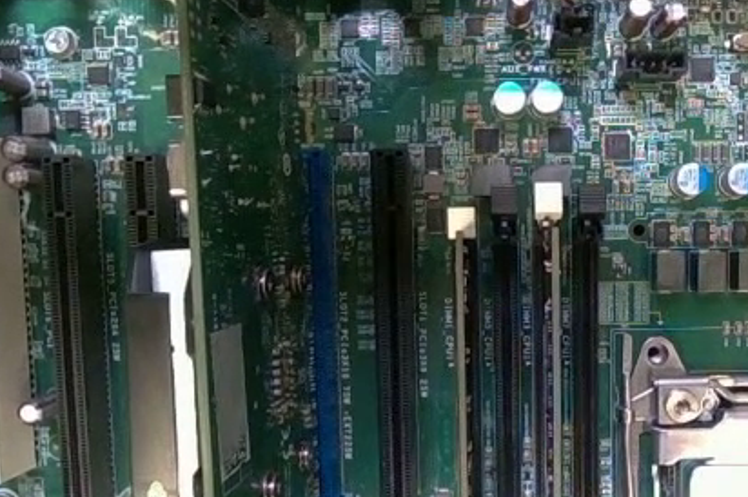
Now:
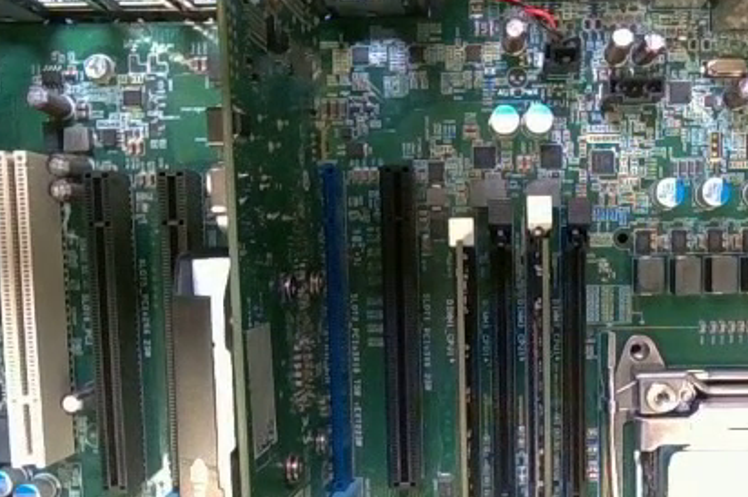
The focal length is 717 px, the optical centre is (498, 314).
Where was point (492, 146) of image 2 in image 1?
[496, 128]
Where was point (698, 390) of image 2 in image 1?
[722, 398]
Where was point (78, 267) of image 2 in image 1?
[39, 262]
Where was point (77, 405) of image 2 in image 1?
[36, 414]
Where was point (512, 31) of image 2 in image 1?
[518, 0]
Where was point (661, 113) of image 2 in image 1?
[682, 92]
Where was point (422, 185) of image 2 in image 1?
[418, 172]
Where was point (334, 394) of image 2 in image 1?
[320, 403]
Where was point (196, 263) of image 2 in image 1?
[155, 256]
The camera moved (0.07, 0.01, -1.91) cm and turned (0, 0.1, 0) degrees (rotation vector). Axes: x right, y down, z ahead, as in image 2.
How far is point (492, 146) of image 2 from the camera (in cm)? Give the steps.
Same point in image 1: (496, 128)
Lens distortion: small
With the camera's turn undone = (496, 128) rotated by (0, -0.1, 0) degrees = (495, 128)
Parallax in y = 128 − 146 = -18 px
Pixels from centre = 128 − 314 = -186 px
Depth = (focal length × move down − pixels from centre × move ahead) ÷ parallax = (717 × 0.01 − (-186) × (-1.91)) ÷ (-18) = (7.17 − 355.26) ÷ (-18) = -348.09 ÷ (-18) = 19.3 cm
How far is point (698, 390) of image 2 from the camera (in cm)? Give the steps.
Same point in image 1: (722, 398)
Lens distortion: small
With the camera's turn undone = (722, 398) rotated by (0, -0.1, 0) degrees = (721, 398)
Parallax in x = 721 − 698 = 23 px
Pixels from centre = 721 − 498 = 223 px
Depth = (focal length × move right − pixels from centre × move ahead) ÷ parallax = (717 × 0.07 − 223 × (-1.91)) ÷ 23 = (50.19 − (-425.93)) ÷ 23 = 476.12 ÷ 23 = 20.7 cm
